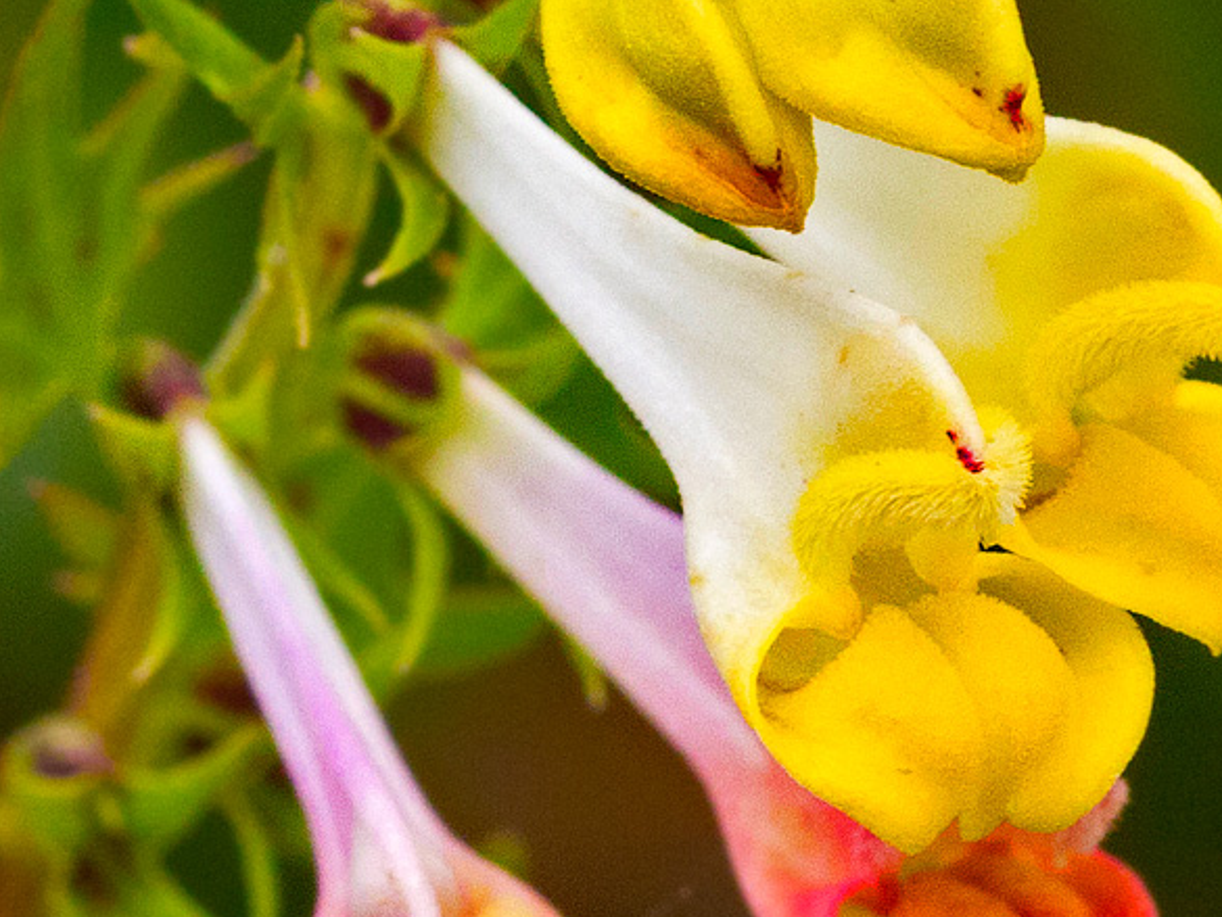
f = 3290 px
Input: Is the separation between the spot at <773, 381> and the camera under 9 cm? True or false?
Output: True
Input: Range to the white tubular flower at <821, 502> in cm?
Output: 4.7
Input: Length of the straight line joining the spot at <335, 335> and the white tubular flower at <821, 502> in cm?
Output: 1.4
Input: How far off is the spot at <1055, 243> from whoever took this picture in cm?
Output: 5.0
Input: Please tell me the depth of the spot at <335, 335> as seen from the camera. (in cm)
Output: 5.7
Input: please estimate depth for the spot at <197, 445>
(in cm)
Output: 5.6
